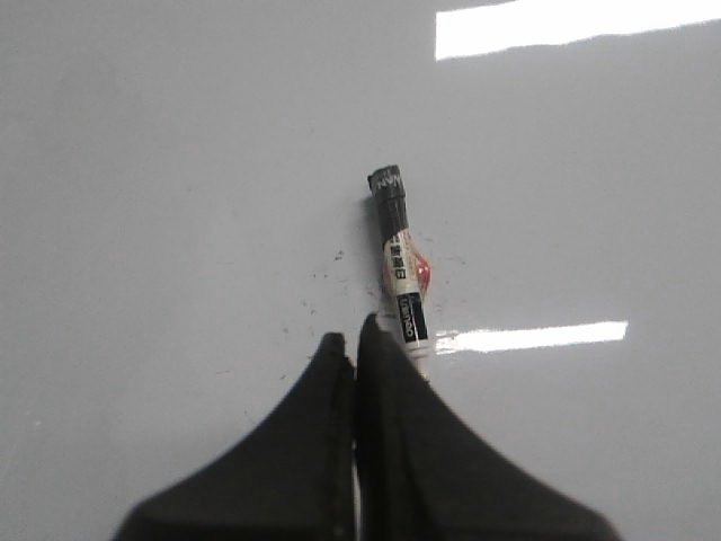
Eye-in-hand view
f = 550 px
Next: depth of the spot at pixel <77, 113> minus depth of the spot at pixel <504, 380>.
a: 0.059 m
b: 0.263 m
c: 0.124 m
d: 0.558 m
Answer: a
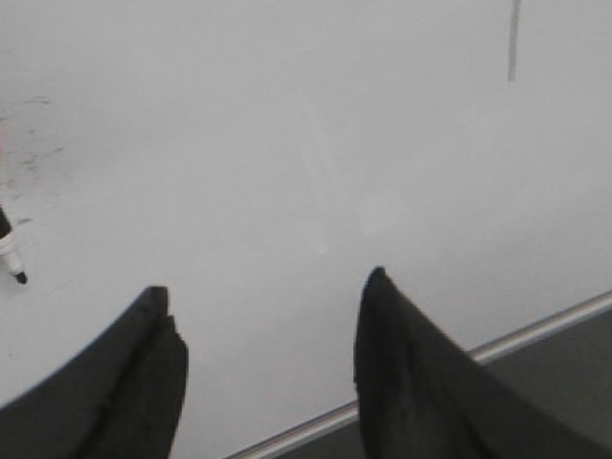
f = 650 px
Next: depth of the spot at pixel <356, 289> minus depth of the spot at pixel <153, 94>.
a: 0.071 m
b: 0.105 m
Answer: b
